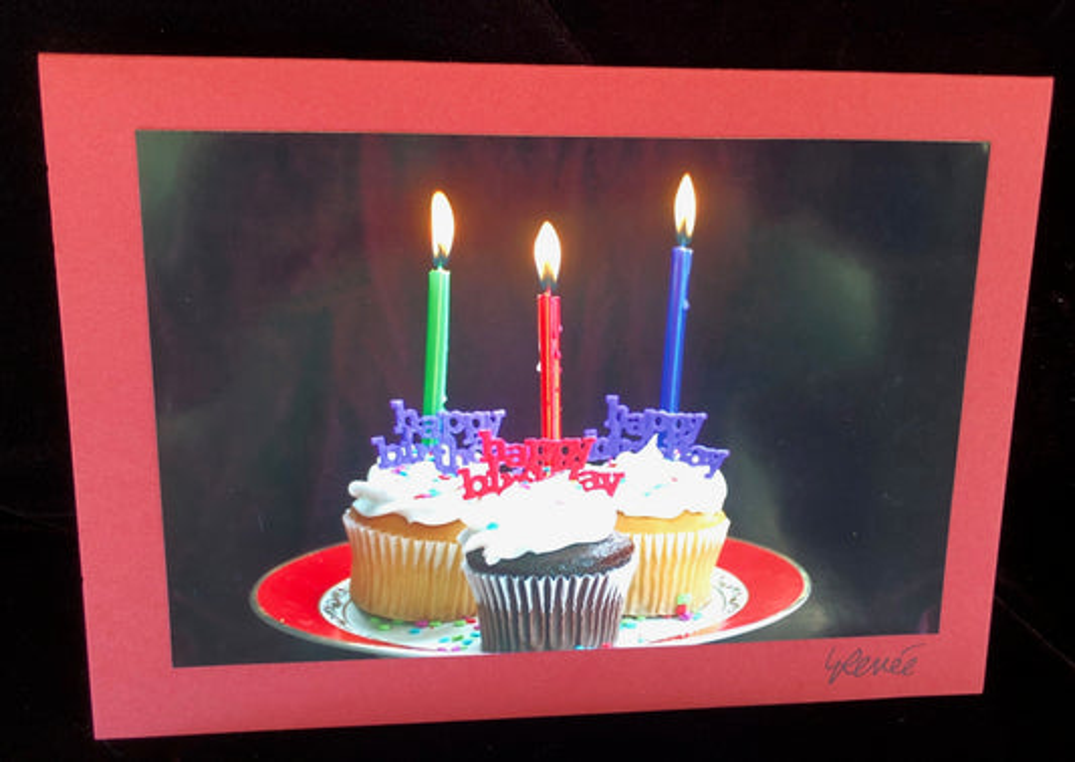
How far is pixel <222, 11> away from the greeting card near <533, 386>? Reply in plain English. 8.8 centimetres or so.
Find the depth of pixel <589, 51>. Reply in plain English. It's roughly 26.8 centimetres from the lens.
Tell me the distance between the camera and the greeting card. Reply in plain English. It's 27.2 centimetres away.
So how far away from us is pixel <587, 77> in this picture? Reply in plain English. I'd say 25.4 centimetres.
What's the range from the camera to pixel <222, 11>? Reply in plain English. About 26.0 centimetres from the camera.
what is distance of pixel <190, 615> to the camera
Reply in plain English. Looks like 26.7 centimetres.
